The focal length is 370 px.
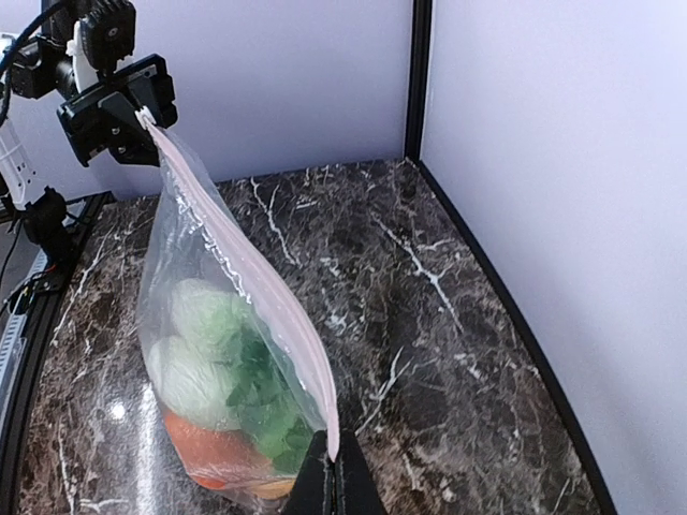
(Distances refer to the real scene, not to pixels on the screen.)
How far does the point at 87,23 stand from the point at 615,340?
0.541m

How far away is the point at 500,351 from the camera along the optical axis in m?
0.440

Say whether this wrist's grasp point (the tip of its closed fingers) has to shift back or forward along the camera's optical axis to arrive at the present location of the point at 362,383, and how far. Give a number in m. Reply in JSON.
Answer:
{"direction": "forward", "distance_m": 0.328}

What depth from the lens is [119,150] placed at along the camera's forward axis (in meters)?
0.256

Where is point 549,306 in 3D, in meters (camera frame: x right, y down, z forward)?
(0.292, 0.065, 0.437)

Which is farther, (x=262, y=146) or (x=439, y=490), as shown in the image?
(x=262, y=146)

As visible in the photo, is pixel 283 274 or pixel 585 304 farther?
pixel 283 274

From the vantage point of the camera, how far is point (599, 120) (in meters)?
0.296

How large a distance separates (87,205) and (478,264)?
2.711 ft

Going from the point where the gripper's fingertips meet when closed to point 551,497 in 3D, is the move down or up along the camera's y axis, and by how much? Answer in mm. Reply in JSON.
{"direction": "down", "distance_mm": 212}

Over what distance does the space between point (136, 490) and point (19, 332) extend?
1.223 ft

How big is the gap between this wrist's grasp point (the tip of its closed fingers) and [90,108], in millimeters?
275

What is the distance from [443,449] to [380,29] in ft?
2.354

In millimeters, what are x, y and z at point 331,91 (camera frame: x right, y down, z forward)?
(-4, -341, 702)

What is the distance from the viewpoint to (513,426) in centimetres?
36.6

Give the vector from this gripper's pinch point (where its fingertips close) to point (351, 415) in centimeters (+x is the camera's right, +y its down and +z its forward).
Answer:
(2.0, 12.7, 29.8)

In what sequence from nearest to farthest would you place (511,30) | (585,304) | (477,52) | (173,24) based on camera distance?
(585,304)
(511,30)
(477,52)
(173,24)

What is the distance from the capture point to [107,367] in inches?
17.02

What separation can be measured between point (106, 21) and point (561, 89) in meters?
0.446

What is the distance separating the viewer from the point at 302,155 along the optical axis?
0.789 meters

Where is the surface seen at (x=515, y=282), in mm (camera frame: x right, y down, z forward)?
(277, 37, 511)

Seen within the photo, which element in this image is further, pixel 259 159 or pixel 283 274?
pixel 259 159

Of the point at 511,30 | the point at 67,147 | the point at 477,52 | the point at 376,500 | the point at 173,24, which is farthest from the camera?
the point at 67,147

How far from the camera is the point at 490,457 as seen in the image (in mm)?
343

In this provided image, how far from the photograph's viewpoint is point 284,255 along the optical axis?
22.81 inches

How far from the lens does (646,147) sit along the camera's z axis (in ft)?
0.801

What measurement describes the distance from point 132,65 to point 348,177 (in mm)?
531
